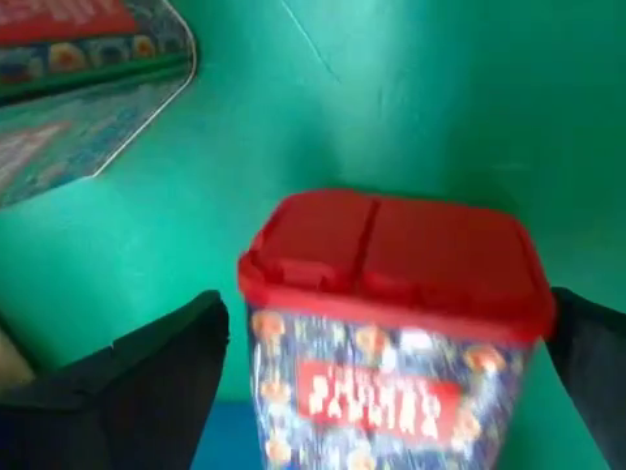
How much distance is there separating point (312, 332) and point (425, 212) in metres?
0.04

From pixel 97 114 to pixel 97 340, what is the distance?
10.1 cm

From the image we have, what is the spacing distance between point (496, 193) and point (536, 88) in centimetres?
2.5

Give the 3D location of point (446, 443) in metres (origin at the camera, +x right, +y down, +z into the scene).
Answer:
(0.028, 0.044, 0.086)

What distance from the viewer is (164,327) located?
0.08 metres

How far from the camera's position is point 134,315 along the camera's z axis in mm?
146

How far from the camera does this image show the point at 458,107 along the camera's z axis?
0.09 meters

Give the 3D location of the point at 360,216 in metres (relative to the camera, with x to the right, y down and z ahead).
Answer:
(0.011, -0.004, 0.097)

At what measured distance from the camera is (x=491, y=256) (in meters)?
0.09

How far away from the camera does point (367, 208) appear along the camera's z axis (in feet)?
0.33

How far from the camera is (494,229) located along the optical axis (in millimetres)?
93

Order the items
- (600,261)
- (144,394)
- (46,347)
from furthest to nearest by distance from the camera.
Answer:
1. (46,347)
2. (600,261)
3. (144,394)

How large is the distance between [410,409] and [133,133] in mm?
94

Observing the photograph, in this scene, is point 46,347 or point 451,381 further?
point 46,347

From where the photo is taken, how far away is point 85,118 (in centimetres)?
8.3

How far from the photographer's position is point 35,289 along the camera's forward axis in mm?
153

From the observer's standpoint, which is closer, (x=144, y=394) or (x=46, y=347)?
(x=144, y=394)

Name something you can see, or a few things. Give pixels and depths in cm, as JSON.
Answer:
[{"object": "red-lidded spice tin", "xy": [394, 328], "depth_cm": 7.9}]
